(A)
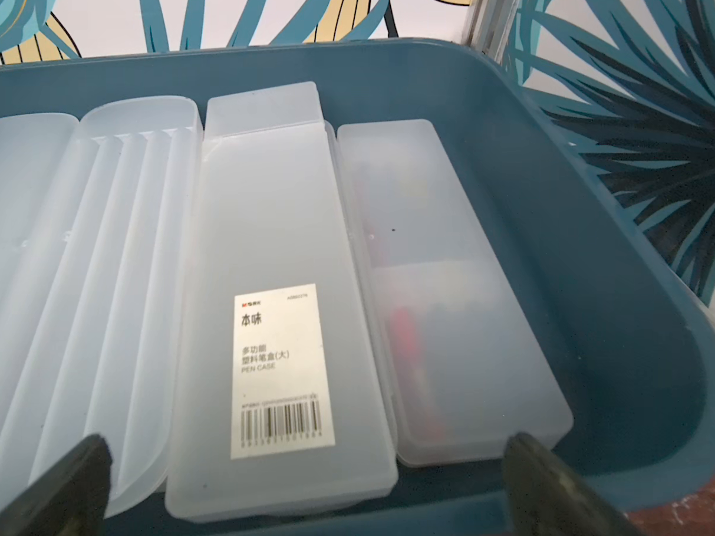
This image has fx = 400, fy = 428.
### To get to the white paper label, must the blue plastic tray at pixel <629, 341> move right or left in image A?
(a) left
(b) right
(a)

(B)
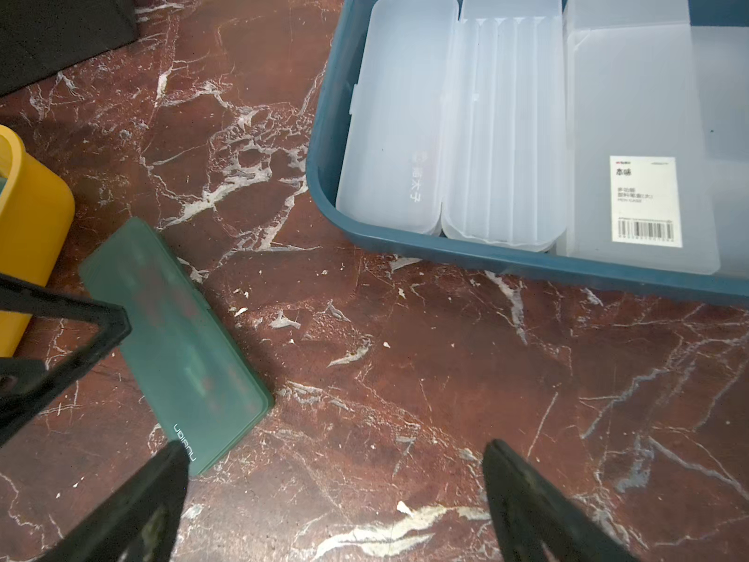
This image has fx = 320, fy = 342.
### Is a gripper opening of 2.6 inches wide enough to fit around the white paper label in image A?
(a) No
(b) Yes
(b)

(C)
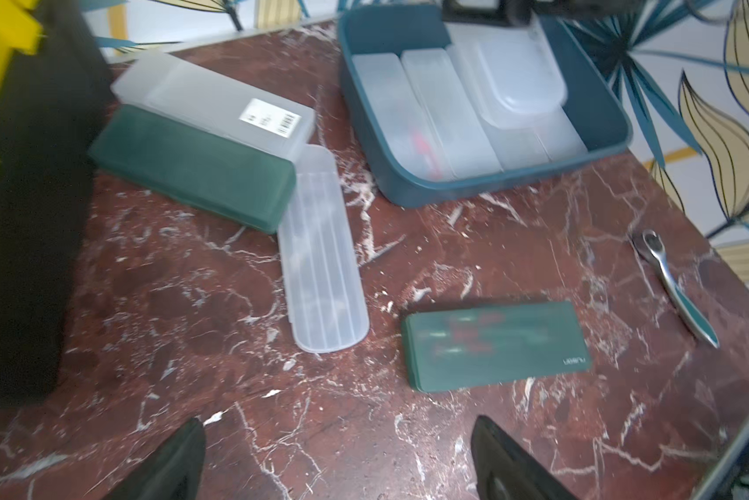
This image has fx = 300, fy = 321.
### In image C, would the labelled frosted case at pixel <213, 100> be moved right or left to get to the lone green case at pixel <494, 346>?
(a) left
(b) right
(b)

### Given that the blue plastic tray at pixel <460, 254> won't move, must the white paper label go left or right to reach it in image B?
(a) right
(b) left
(b)

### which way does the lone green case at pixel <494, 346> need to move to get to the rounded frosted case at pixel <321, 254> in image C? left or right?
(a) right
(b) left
(b)

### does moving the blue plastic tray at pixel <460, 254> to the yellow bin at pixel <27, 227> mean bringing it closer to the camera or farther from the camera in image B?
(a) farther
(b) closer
(a)

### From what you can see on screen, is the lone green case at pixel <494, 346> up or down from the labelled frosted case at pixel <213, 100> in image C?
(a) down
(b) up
(a)

